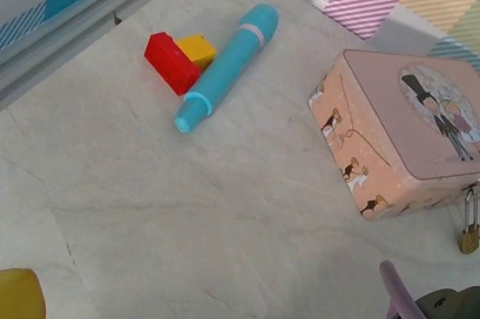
1. After turning this image a quarter turn clockwise, is the red block at column 163, row 53 below or above the teal plastic marker-like cylinder at column 257, row 27?
above
2. In a photo editor, should I drag the red block at column 163, row 53 left or right to bring it horizontally closer to the teal plastic marker-like cylinder at column 257, row 27?
right
